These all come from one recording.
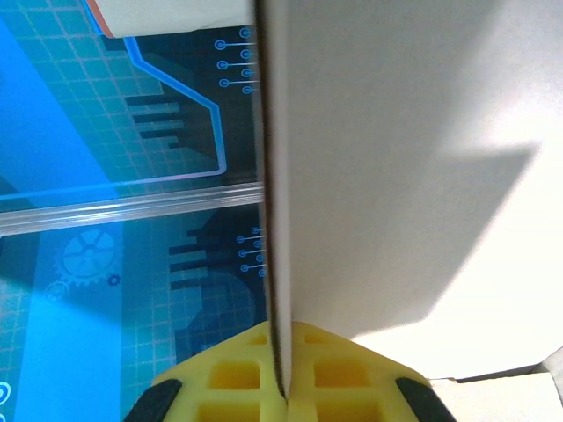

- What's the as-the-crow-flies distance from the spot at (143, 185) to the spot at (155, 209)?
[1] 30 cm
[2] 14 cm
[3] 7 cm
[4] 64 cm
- [3] 7 cm
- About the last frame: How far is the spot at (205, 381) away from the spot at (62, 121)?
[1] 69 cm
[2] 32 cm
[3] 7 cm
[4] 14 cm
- [1] 69 cm
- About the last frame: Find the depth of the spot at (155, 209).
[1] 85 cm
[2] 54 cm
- [1] 85 cm
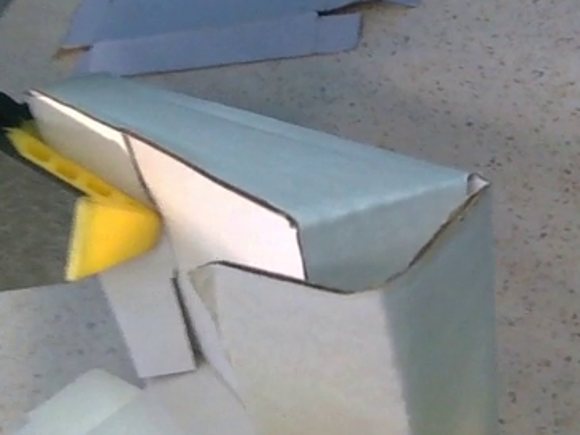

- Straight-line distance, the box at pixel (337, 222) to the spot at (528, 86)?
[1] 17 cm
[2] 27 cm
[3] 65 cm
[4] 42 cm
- [2] 27 cm
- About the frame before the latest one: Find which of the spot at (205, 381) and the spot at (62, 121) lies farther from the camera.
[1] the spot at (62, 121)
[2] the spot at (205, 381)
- [1] the spot at (62, 121)
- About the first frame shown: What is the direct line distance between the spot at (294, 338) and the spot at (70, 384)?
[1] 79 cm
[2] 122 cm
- [1] 79 cm
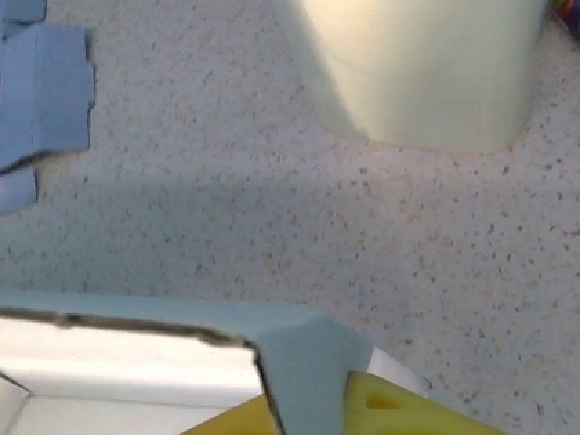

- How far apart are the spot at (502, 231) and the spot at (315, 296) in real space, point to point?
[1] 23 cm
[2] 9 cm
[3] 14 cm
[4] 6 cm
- [2] 9 cm
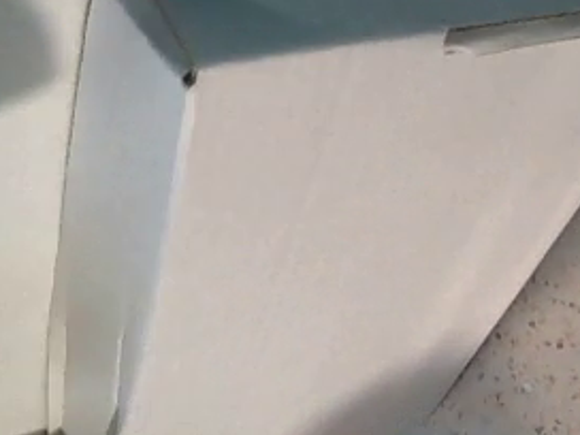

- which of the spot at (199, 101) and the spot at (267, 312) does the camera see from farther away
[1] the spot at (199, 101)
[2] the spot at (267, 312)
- [2] the spot at (267, 312)
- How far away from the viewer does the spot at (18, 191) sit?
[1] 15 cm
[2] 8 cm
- [1] 15 cm
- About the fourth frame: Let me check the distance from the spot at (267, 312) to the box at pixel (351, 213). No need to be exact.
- 3 cm
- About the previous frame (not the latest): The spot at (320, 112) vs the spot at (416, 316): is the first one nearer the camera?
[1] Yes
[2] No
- [2] No
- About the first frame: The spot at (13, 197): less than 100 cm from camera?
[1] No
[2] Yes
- [2] Yes
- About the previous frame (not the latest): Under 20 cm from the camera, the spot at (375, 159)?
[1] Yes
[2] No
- [2] No
